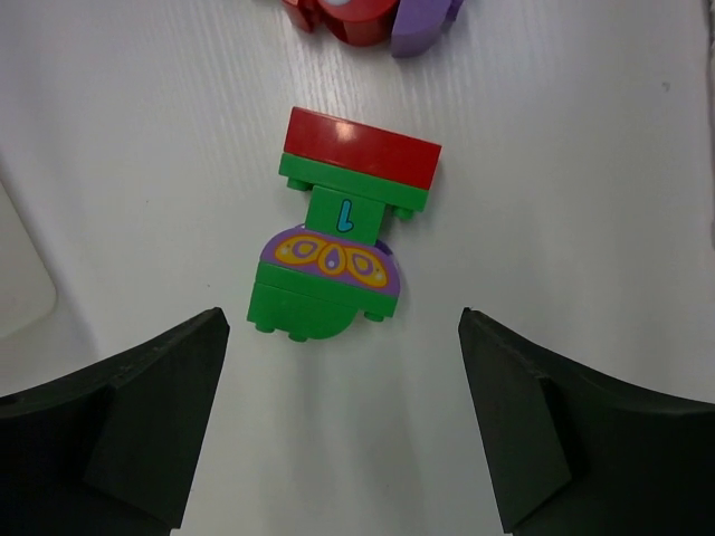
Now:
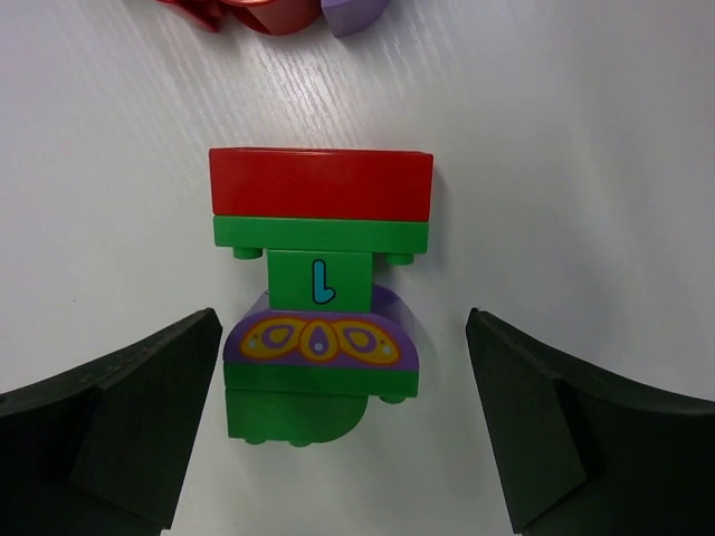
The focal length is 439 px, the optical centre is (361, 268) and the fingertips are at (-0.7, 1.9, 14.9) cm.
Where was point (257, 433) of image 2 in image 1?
[268, 322]
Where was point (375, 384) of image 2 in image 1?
[365, 301]
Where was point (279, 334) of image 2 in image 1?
[306, 248]
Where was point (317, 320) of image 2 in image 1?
[335, 243]
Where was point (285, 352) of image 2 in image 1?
[306, 262]
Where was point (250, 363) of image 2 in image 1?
[279, 265]
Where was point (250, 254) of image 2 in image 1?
[301, 186]
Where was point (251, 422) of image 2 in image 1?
[266, 312]
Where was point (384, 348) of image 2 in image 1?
[378, 275]
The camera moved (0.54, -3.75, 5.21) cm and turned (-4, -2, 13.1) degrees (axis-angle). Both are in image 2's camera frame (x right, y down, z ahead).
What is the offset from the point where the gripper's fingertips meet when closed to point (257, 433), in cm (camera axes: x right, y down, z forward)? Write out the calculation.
In image 1: (268, 322)
Lens distortion: small
Corrected for the turn = (268, 322) rotated by (4, 2, -13.1) degrees = (295, 309)
Disparity in y = 309 - 433 = -124 px
Pixels from centre = 309 - 268 = 41 px
Depth = (focal length * move down - pixels from centre * move ahead) / disparity = (439 * (-3.75) - 41 * 5.21) / (-124) = (-1646.25 - 213.61) / (-124) = -1859.86 / (-124) = 15.0 cm
Right of the camera = (x - centre x) * depth / focal length = (257 - 361) * 15.0 / 439 = -3.6 cm
Down from the camera = (y - centre y) * depth / focal length = (433 - 268) * 15.0 / 439 = 5.6 cm
Offset = (right, down, depth) - fingertips = (-3.6, 5.6, 15.0) - (-0.7, 1.9, 14.9) = (-2.9, 3.7, 0.1) cm
Would closing now pinch that exact spot? no
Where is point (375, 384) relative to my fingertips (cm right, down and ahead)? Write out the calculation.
In image 1: (365, 301)
Lens distortion: small
Corrected for the turn = (365, 301) rotated by (4, 2, -13.1) degrees = (384, 267)
Disparity in y = 267 - 384 = -117 px
Pixels from centre = 267 - 268 = -1 px
Depth = (focal length * move down - pixels from centre * move ahead) / disparity = (439 * (-3.75) - (-1) * 5.21) / (-117) = (-1646.25 - (-5.21)) / (-117) = -1641.04 / (-117) = 14.0 cm
Right of the camera = (x - centre x) * depth / focal length = (375 - 361) * 14.0 / 439 = 0.4 cm
Down from the camera = (y - centre y) * depth / focal length = (384 - 268) * 14.0 / 439 = 3.7 cm
Offset = (right, down, depth) - fingertips = (0.4, 3.7, 14.0) - (-0.7, 1.9, 14.9) = (1.1, 1.8, -0.9) cm
Would closing now pinch that exact spot? yes
